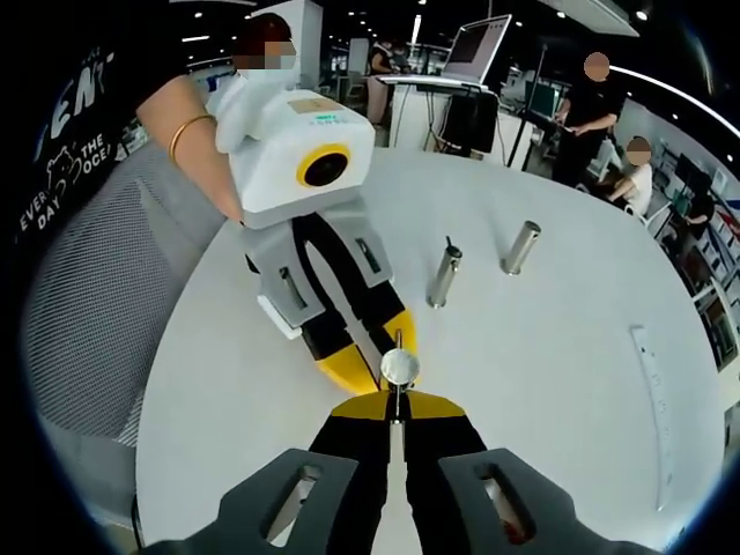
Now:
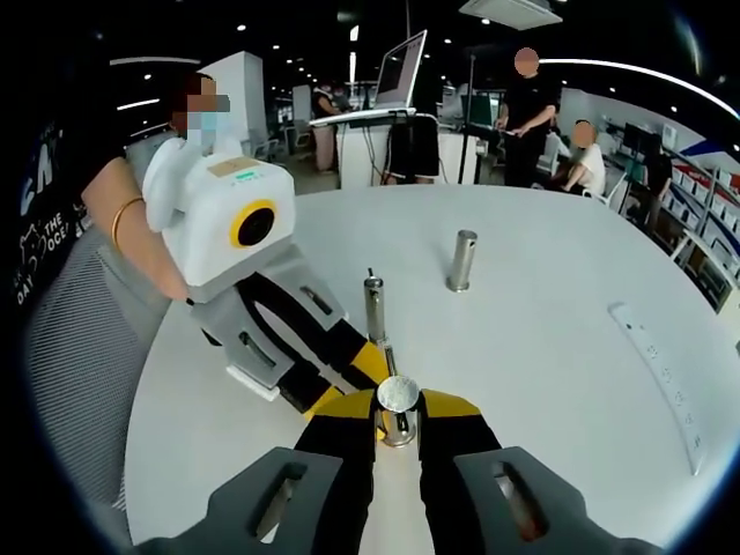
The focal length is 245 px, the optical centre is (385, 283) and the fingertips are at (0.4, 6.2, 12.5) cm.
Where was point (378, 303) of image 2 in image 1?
[454, 272]
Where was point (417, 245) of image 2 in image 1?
[476, 222]
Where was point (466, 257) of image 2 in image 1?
[526, 246]
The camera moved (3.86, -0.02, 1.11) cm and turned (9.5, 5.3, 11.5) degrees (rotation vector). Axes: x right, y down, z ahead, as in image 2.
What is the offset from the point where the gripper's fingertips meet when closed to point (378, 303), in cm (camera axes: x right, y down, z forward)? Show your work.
In image 1: (454, 272)
Lens distortion: small
Corrected for the turn = (454, 272) rotated by (-9.5, -5.3, -11.5) degrees = (431, 301)
Parallax in x = 431 − 378 = 53 px
Pixels from centre = 431 − 385 = 46 px
Depth = (focal length × move right − pixels from centre × move ahead) / parallax = (245 × 3.86 − 46 × 1.11) / 53 = (945.7 − 51.06) / 53 = 894.64 / 53 = 16.9 cm
Right of the camera = (x − centre x) × depth / focal length = (378 − 385) × 16.9 / 245 = -0.5 cm
Down from the camera = (y − centre y) × depth / focal length = (303 − 283) × 16.9 / 245 = 1.4 cm
Offset = (right, down, depth) − fingertips = (-0.5, 1.4, 16.9) − (0.4, 6.2, 12.5) = (-0.9, -4.8, 4.4) cm
Is that point where the fingertips would close? no
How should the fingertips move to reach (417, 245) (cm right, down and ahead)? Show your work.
In image 1: (476, 222)
Lens distortion: too large to triangulate
Estimated depth ≈ 32.5 cm
Right of the camera ≈ 4.4 cm
Down from the camera ≈ -5.0 cm
Offset = (right, down, depth) − fingertips = (4.4, -5.0, 32.5) − (0.4, 6.2, 12.5) = (4.0, -11.2, 20.0) cm
Is that point where the fingertips would close? no
